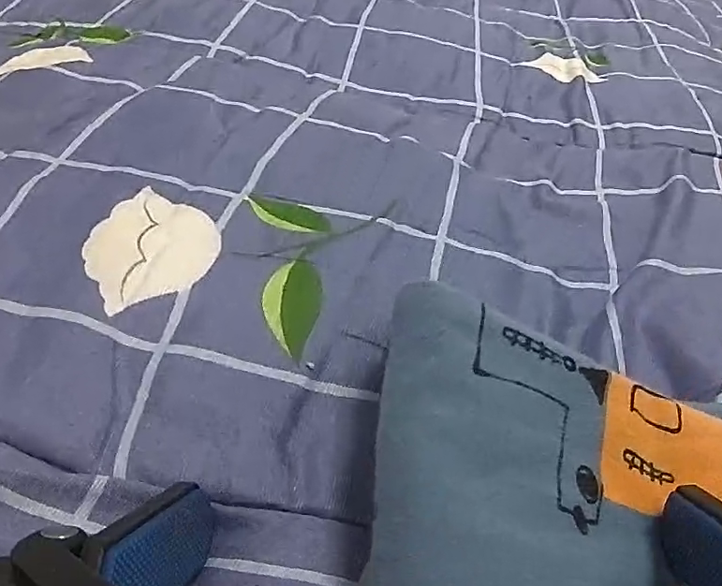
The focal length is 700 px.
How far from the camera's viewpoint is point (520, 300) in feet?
0.704

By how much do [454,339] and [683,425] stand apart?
5.7 cm

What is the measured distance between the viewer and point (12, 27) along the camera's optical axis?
0.309m

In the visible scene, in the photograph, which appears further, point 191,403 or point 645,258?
point 645,258

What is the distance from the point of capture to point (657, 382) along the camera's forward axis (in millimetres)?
196

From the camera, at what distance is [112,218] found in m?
0.205

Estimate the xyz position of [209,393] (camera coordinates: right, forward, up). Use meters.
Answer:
(-0.037, 0.167, -0.024)

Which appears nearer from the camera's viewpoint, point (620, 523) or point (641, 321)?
point (620, 523)

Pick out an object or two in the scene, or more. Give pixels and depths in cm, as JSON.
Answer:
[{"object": "folded blue pants", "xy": [523, 488], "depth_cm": 12.7}, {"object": "purple checked bedspread", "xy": [243, 76], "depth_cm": 29.9}]

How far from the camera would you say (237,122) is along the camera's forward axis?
10.48 inches

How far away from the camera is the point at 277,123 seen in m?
0.270

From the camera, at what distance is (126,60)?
0.293 m

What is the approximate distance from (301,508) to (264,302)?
0.207 feet

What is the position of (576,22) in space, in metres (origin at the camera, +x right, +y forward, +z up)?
(0.153, 0.472, 0.201)

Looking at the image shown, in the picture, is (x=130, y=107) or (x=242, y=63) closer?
(x=130, y=107)

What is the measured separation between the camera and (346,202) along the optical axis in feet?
0.772

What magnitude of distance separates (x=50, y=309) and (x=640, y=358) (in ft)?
0.564

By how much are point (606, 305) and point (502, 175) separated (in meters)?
0.082
